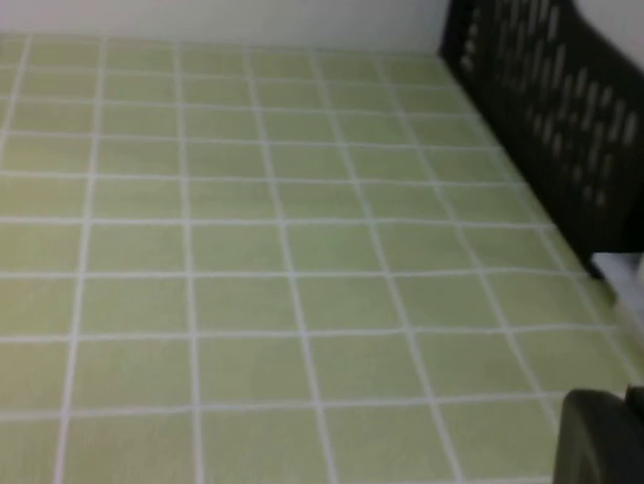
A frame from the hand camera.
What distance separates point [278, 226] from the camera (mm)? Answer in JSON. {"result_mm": 410}
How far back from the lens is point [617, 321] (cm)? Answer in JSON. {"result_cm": 38.2}
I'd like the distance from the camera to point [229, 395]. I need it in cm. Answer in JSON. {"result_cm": 31.6}
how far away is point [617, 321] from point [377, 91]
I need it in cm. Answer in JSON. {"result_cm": 24.8}
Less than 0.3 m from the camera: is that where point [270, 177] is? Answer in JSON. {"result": false}
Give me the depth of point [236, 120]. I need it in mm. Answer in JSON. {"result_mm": 494}
